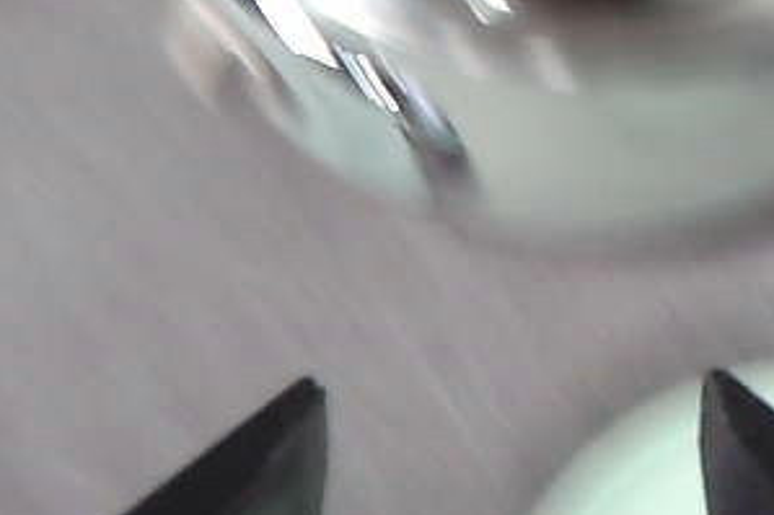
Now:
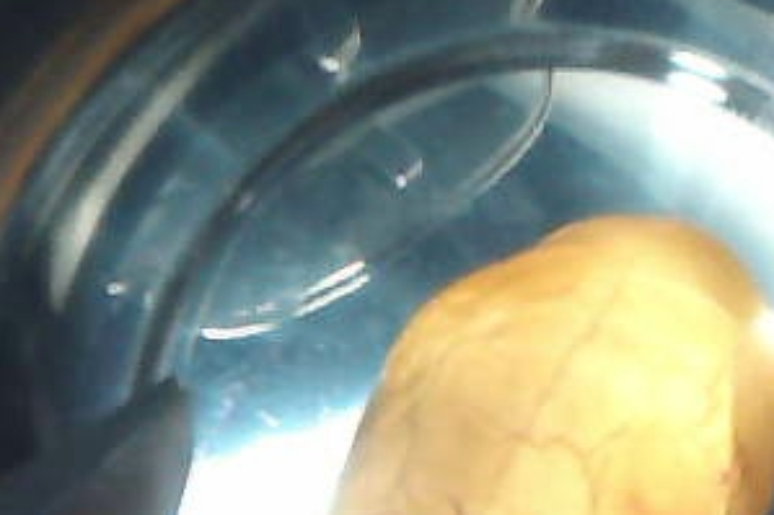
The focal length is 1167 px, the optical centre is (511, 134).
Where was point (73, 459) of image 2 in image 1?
on the gripper
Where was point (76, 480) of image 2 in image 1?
on the gripper
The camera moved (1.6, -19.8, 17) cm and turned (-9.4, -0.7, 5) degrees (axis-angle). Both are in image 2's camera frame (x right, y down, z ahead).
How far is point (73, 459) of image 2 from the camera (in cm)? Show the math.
Same point in image 1: it moves with the camera, so can't triangulate
Estimated depth ≈ 10.4 cm
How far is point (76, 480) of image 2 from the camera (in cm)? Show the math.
Same point in image 1: it moves with the camera, so can't triangulate
Estimated depth ≈ 10.0 cm
